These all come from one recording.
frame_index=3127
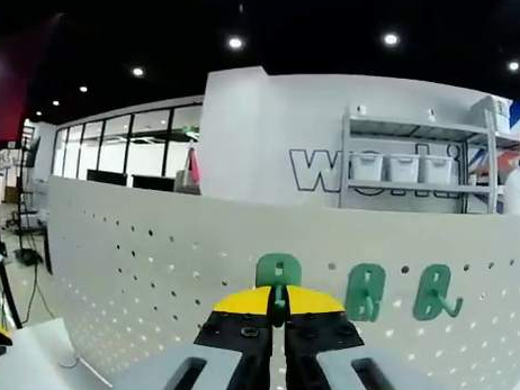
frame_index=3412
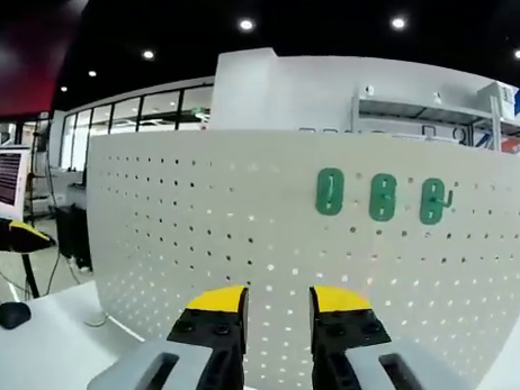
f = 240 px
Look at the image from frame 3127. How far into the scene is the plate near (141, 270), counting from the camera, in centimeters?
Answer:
20 cm
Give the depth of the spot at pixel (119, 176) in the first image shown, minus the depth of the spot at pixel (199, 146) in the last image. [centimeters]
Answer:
234 cm
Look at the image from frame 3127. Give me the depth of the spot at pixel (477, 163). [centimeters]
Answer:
190 cm
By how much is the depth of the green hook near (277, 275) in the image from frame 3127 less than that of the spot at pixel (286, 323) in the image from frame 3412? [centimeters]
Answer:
12 cm
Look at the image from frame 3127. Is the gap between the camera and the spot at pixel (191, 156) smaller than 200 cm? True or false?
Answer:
False
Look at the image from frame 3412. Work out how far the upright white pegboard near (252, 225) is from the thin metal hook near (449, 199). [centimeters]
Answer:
20 cm
